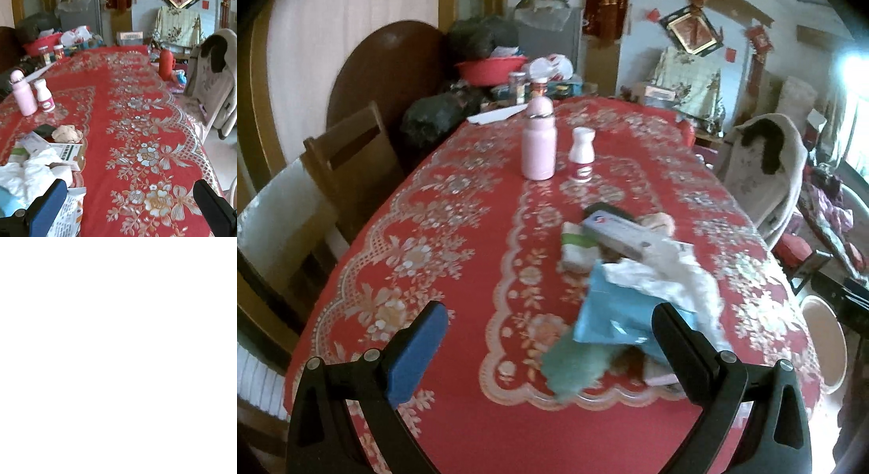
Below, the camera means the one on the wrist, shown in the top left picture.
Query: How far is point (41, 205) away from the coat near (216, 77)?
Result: Approx. 896 millimeters
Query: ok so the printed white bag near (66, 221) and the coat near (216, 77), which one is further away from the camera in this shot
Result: The coat
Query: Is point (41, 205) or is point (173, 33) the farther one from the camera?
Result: Point (173, 33)
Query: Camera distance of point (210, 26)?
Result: Approx. 2196 millimeters
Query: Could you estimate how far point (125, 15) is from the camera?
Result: Approx. 2199 millimeters
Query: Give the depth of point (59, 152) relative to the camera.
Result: Approx. 283 millimeters
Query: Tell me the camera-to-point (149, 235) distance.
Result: Approx. 166 millimeters
